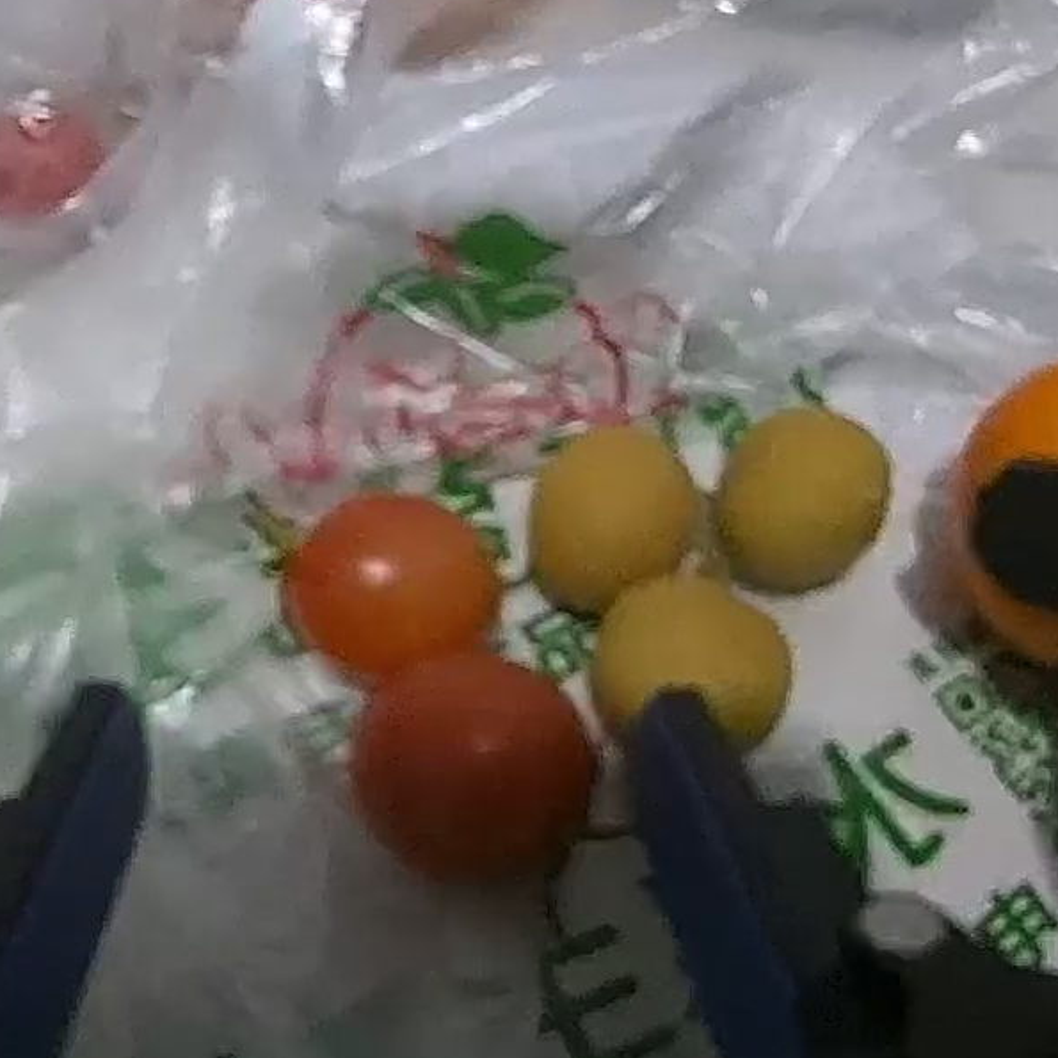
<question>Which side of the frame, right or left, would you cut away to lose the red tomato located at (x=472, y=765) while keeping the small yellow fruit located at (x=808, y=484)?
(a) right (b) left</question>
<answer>(b)</answer>
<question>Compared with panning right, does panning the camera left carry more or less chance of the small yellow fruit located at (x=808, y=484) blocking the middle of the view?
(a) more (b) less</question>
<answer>(b)</answer>
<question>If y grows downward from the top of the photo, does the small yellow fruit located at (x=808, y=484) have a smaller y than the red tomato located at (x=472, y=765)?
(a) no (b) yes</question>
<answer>(b)</answer>
